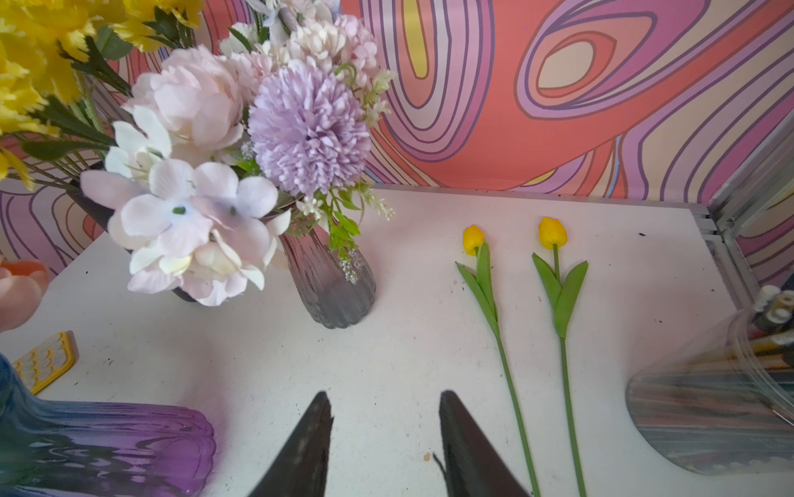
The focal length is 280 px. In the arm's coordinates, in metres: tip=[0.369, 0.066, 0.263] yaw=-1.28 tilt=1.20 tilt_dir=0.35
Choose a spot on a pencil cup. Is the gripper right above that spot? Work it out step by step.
Pencil cup: at (709, 402)
Going straight down, the gripper lands at: (418, 477)
Gap right in the picture: about 0.218 m
Gap up in the picture: about 0.033 m
Picture right, in the arm's axes = (cos(yaw), sin(yaw)) = (cos(-1.28), sin(-1.28)) = (0.287, -0.958)
Picture up, in the arm's axes = (-sin(yaw), cos(yaw)) = (0.958, 0.287)
Move = gap right * picture right + gap up * picture up = 0.218 * (0.287, -0.958) + 0.033 * (0.958, 0.287) = (0.094, -0.199) m
Target = tip + move = (0.369, 0.066) + (0.094, -0.199) = (0.463, -0.133) m
Distance to move = sqrt(0.094^2 + (-0.199)^2) = 0.220 m
Lined up (within 0.02 m)? 0.220 >= 0.02, so no
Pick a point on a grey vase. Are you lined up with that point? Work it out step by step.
Grey vase: at (337, 301)
Going straight down, the gripper lands at: (418, 477)
Gap right in the picture: about -0.088 m
Gap up in the picture: about 0.162 m
Picture right, in the arm's axes = (cos(yaw), sin(yaw)) = (cos(-1.28), sin(-1.28)) = (0.287, -0.958)
Picture up, in the arm's axes = (-sin(yaw), cos(yaw)) = (0.958, 0.287)
Move = gap right * picture right + gap up * picture up = -0.088 * (0.287, -0.958) + 0.162 * (0.958, 0.287) = (0.130, 0.131) m
Target = tip + move = (0.369, 0.066) + (0.130, 0.131) = (0.499, 0.197) m
Distance to move = sqrt(0.130^2 + 0.131^2) = 0.185 m
Lined up (within 0.02 m)? 0.185 >= 0.02, so no
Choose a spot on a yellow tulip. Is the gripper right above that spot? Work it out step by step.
Yellow tulip: at (552, 230)
Going straight down, the gripper lands at: (418, 477)
Gap right in the picture: about 0.216 m
Gap up in the picture: about 0.264 m
Picture right, in the arm's axes = (cos(yaw), sin(yaw)) = (cos(-1.28), sin(-1.28)) = (0.287, -0.958)
Picture up, in the arm's axes = (-sin(yaw), cos(yaw)) = (0.958, 0.287)
Move = gap right * picture right + gap up * picture up = 0.216 * (0.287, -0.958) + 0.264 * (0.958, 0.287) = (0.315, -0.131) m
Target = tip + move = (0.369, 0.066) + (0.315, -0.131) = (0.684, -0.065) m
Distance to move = sqrt(0.315^2 + (-0.131)^2) = 0.341 m
Lined up (within 0.02 m)? 0.341 >= 0.02, so no
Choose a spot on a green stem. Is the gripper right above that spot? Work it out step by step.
Green stem: at (566, 385)
Going straight down, the gripper lands at: (418, 477)
Gap right in the picture: about 0.169 m
Gap up in the picture: about 0.075 m
Picture right, in the arm's axes = (cos(yaw), sin(yaw)) = (cos(-1.28), sin(-1.28)) = (0.287, -0.958)
Picture up, in the arm's axes = (-sin(yaw), cos(yaw)) = (0.958, 0.287)
Move = gap right * picture right + gap up * picture up = 0.169 * (0.287, -0.958) + 0.075 * (0.958, 0.287) = (0.120, -0.140) m
Target = tip + move = (0.369, 0.066) + (0.120, -0.140) = (0.489, -0.074) m
Distance to move = sqrt(0.120^2 + (-0.140)^2) = 0.184 m
Lined up (within 0.02 m)? 0.184 >= 0.02, so no
